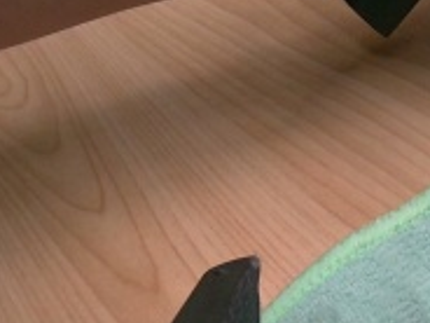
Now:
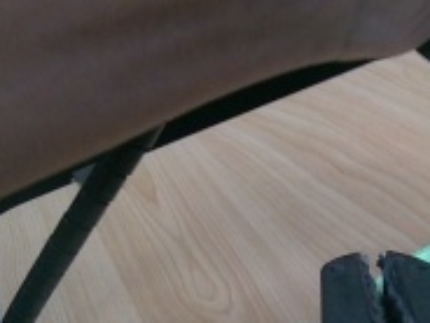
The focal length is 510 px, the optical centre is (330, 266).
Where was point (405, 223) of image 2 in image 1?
[249, 9]
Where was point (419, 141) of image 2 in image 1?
out of view
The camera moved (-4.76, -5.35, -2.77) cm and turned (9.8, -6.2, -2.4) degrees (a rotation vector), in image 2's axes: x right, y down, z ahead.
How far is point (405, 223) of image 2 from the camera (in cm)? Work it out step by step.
Same point in image 1: (249, 9)
Lens distortion: small
Without the rotation = (249, 9) rotated by (-9.8, 6.2, 2.4) degrees = (317, 111)
Parallax in y = 111 - 223 = -112 px
Pixels from centre = 111 - 266 = -155 px
Depth = (focal length * move down - pixels from centre * move ahead) / parallax = (510 * (-5.35) - (-155) * (-2.77)) / (-112) = (-2728.5 - 429.35) / (-112) = -3157.85 / (-112) = 28.2 cm
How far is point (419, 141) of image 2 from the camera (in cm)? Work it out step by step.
Same point in image 1: out of view, so can't triangulate
Depth by eye ~ 33.8 cm
